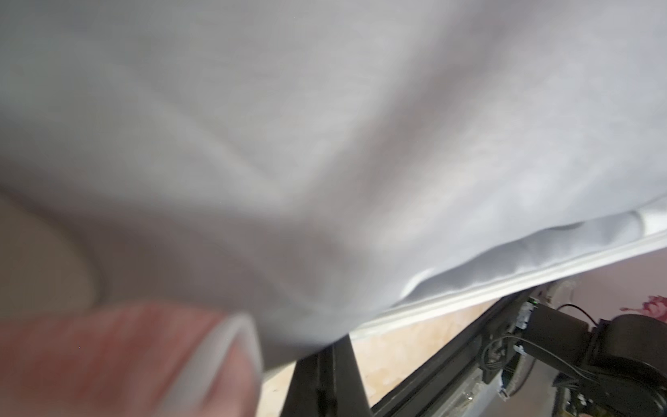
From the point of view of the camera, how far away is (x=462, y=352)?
28.7 centimetres

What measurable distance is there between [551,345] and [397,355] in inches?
9.33

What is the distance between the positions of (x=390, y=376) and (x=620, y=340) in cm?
26.9

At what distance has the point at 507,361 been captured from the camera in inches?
13.31

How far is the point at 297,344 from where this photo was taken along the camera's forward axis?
0.326 ft

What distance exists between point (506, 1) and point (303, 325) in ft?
0.34

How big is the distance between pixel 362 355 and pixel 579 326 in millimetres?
312

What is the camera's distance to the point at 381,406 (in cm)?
21.3

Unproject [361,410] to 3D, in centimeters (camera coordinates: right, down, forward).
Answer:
(0.6, 4.2, 6.2)

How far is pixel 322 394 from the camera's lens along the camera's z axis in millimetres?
69

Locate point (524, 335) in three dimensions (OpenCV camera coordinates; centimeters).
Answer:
(23.0, 14.3, 34.6)

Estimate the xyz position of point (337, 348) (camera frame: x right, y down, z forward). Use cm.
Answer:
(0.1, 3.9, 8.2)

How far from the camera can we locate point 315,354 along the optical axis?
0.08 m

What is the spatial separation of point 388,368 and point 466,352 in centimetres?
12.6

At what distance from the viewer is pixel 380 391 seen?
0.21 meters

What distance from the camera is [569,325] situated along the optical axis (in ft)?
1.14

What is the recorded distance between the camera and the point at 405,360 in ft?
0.75
